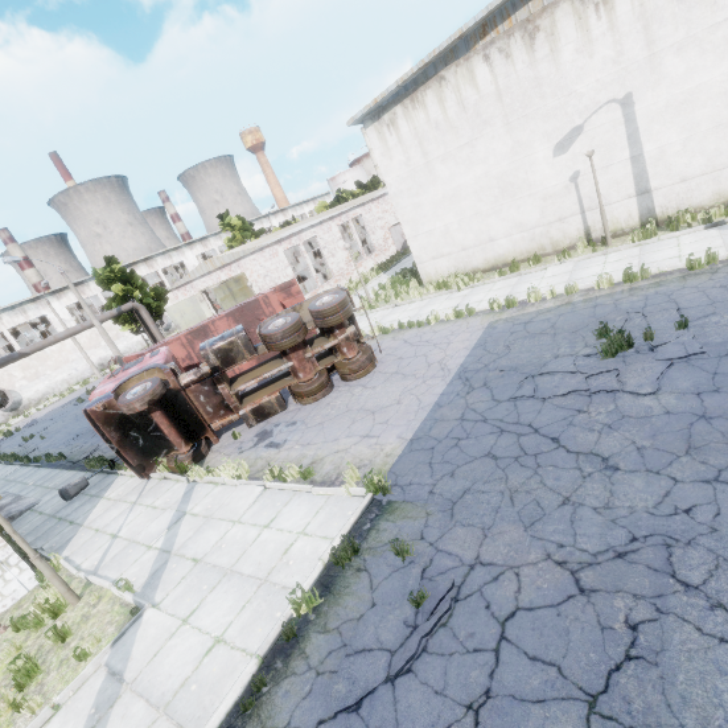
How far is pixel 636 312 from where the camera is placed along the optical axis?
32.4ft

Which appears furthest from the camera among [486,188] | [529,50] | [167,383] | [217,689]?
[486,188]

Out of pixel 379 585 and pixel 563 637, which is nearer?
pixel 563 637

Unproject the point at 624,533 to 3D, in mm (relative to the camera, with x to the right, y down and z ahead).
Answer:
(3200, 2075, 5118)

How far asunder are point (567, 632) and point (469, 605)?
113cm

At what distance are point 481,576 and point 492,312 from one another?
10061 mm

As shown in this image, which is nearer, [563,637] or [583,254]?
[563,637]

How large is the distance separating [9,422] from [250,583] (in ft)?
155

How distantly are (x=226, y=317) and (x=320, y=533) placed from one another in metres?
12.1

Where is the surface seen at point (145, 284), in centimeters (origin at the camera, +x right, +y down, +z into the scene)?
(-1899, -693, 3737)

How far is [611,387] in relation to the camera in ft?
25.3

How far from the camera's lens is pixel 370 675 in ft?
15.9

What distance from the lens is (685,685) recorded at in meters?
3.63

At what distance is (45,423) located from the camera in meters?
32.2

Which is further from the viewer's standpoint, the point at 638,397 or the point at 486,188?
the point at 486,188

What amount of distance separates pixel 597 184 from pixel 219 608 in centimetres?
1639

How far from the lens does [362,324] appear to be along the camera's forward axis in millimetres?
19722

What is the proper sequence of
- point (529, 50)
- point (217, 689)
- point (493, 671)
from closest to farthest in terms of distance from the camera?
point (493, 671) → point (217, 689) → point (529, 50)

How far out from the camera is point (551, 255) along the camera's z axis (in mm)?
17090

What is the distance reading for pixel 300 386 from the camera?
13.4 m

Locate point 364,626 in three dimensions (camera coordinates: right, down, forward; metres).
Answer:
(0.01, 3.37, 5.43)

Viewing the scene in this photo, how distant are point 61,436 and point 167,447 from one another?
55.3 feet

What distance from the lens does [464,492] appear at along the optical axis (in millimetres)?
6934
